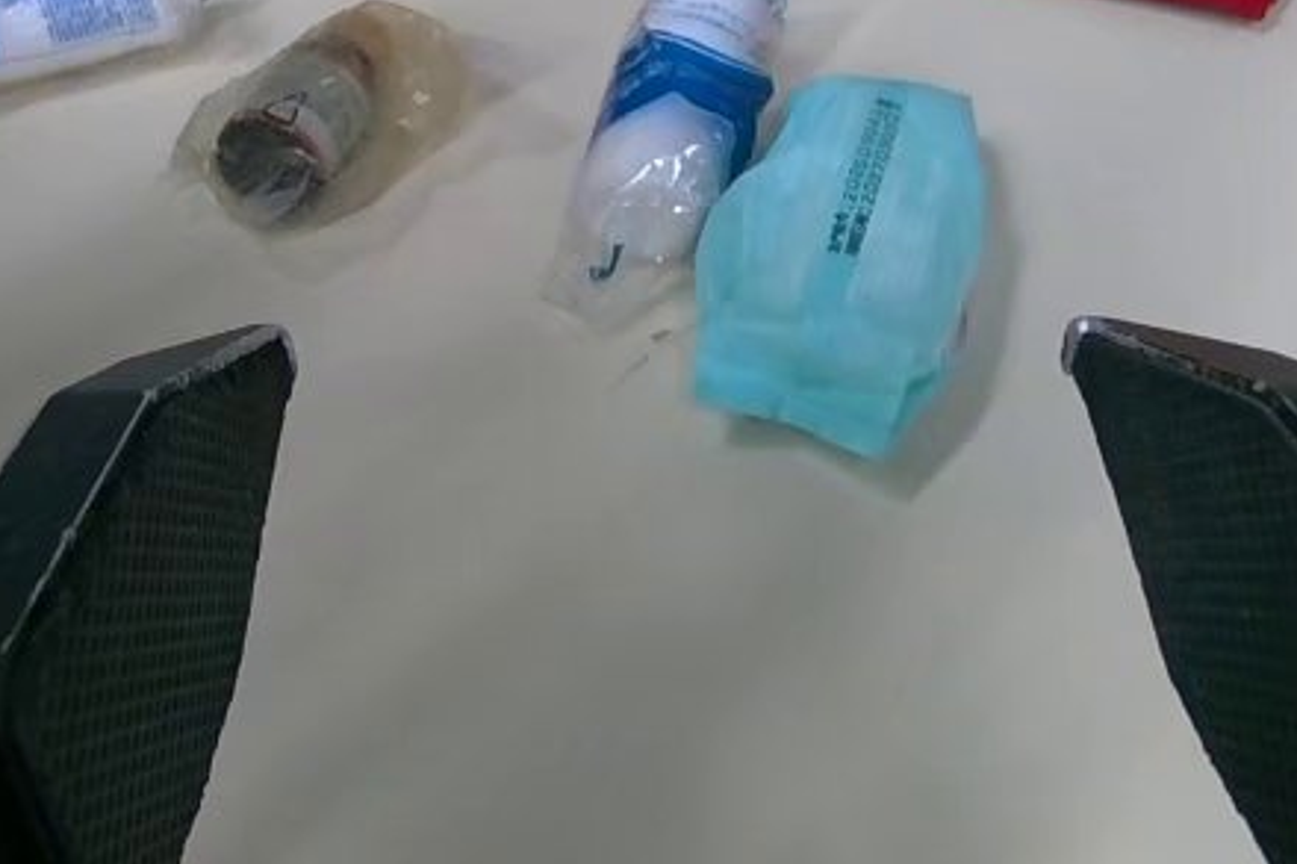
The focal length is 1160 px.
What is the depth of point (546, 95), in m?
0.299
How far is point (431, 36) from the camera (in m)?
0.292
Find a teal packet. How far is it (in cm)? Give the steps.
Position in the image: (838, 255)
Endpoints: (708, 221), (968, 289)
Apparent size = √((968 - 708)² + (289 - 221)²) = 269 px
Actual size ≈ 4.8 cm
Depth = focal length · actual size / apparent size = 1160 · 4.8 / 269 = 20.7 cm
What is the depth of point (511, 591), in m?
0.203
